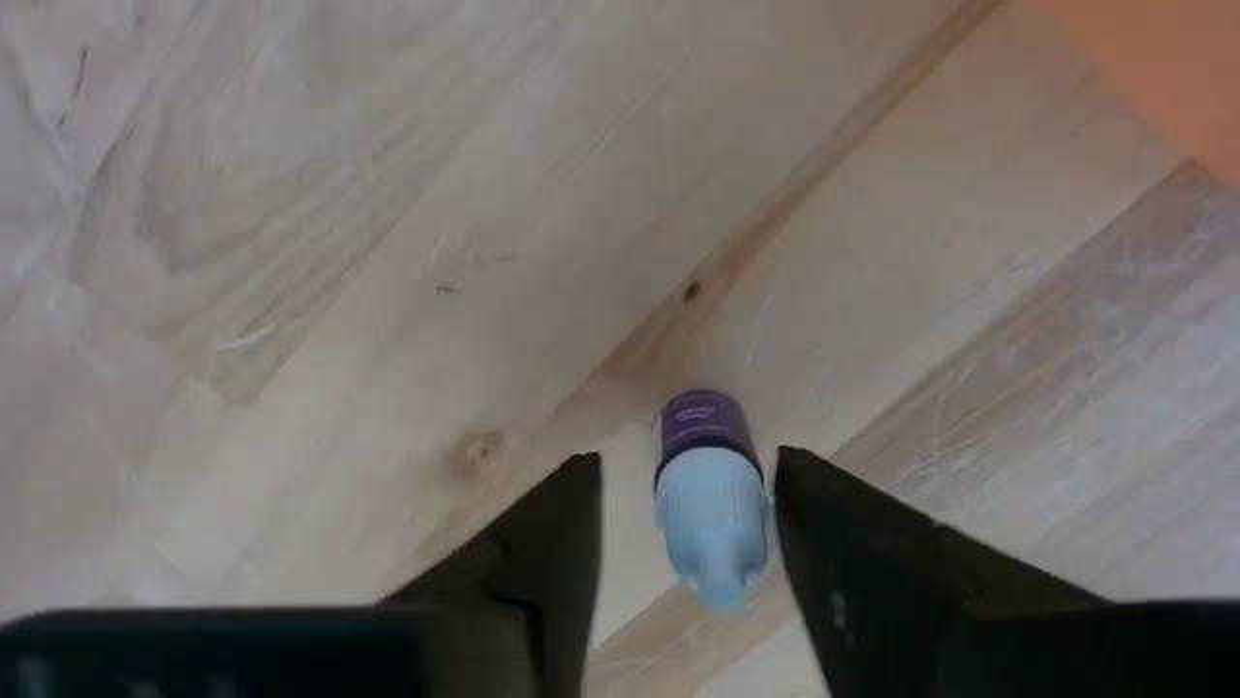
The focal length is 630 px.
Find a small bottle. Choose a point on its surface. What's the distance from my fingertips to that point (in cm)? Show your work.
Where the fingertips would meet: pixel (683, 465), depth ≈ 11.0 cm
Small bottle: pixel (708, 475), depth ≈ 9.6 cm
Forward = object depth − fingertip depth = 9.6 − 11.0 = -1.4 cm
Right of the fingertips ≈ 0.3 cm
Down from the fingertips ≈ -0.1 cm
Straight-line distance = √(forward² + right² + down²) = √((-1.4)² + 0.3² + (-0.1)²) = 1.4 cm
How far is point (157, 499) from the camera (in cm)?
14.2
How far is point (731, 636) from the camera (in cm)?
15.0
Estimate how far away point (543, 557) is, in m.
0.067
